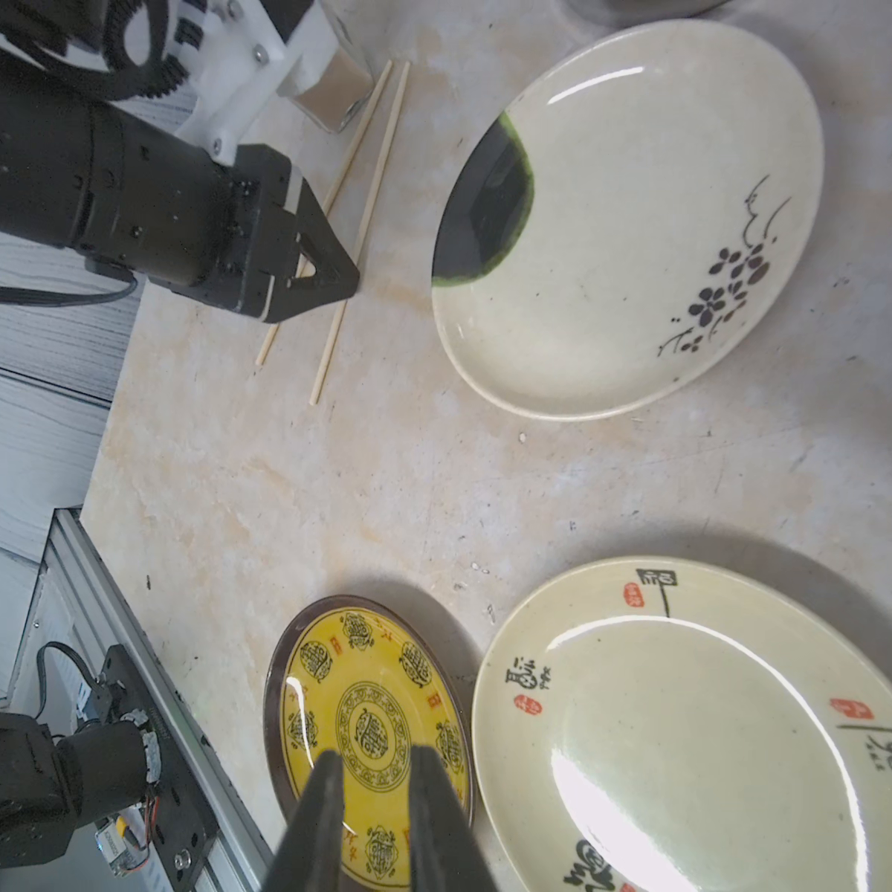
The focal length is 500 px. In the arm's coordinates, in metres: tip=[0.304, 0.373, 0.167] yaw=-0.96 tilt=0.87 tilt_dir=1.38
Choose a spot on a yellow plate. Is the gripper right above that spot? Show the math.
Yellow plate: pixel (360, 698)
Going straight down, the gripper lands at: (606, 640)
Gap right in the picture ≈ -0.137 m
Gap up in the picture ≈ -0.048 m
Picture right, in the arm's axes = (cos(yaw), sin(yaw)) = (cos(-0.96), sin(-0.96)) = (0.574, -0.819)
Picture up, in the arm's axes = (-sin(yaw), cos(yaw)) = (0.819, 0.574)
Move = gap right · picture right + gap up · picture up = -0.137 · (0.574, -0.819) + (-0.048) · (0.819, 0.574) = (-0.118, 0.085) m
Target = tip + move = (0.304, 0.373) + (-0.118, 0.085) = (0.186, 0.458) m
Distance to move = √((-0.118)² + 0.085²) = 0.145 m
Lined up (within 0.02 m)? 0.145 ≥ 0.02, so no
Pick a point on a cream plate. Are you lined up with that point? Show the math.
Cream plate: pixel (696, 745)
Going straight down, the gripper lands at: (606, 640)
Gap right in the picture ≈ 0.029 m
Gap up in the picture ≈ -0.033 m
Picture right, in the arm's axes = (cos(yaw), sin(yaw)) = (cos(-0.96), sin(-0.96)) = (0.574, -0.819)
Picture up, in the arm's axes = (-sin(yaw), cos(yaw)) = (0.819, 0.574)
Move = gap right · picture right + gap up · picture up = 0.029 · (0.574, -0.819) + (-0.033) · (0.819, 0.574) = (-0.010, -0.043) m
Target = tip + move = (0.304, 0.373) + (-0.010, -0.043) = (0.294, 0.330) m
Distance to move = √((-0.010)² + (-0.043)²) = 0.044 m
Lined up (within 0.02 m)? 0.044 ≥ 0.02, so no
